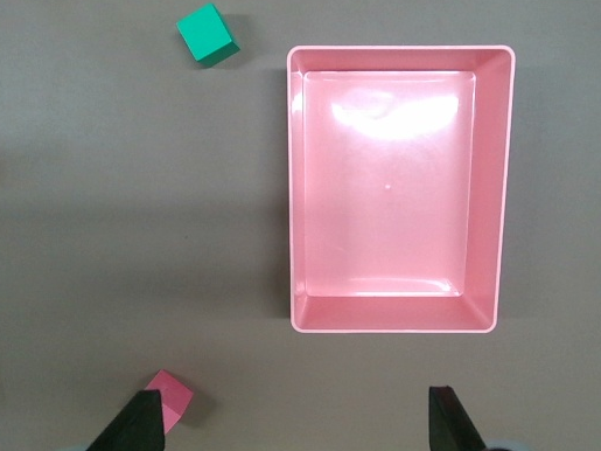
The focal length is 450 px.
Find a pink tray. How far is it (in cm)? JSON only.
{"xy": [399, 129], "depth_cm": 58.0}
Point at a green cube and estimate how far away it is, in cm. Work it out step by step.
Location: (204, 32)
Edges: (188, 47), (225, 26)
Size in pixels = √((225 - 188)² + (47 - 26)²) = 43 px
Real size ≈ 5.0 cm
Distance = focal length · real size / size in pixels = 450 · 5.0 / 43 = 52.3 cm
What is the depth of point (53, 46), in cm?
57.0
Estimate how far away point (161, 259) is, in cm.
62.5
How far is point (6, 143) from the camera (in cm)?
59.6
